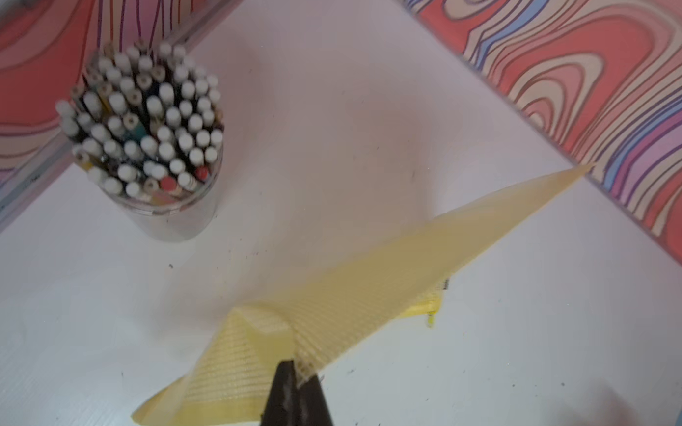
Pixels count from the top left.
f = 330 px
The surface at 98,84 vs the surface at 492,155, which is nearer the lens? The surface at 98,84
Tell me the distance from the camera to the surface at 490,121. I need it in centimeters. 53.2 cm
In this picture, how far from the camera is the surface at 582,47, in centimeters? 48.9 cm
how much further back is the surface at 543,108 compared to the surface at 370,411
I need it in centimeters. 20.6 cm
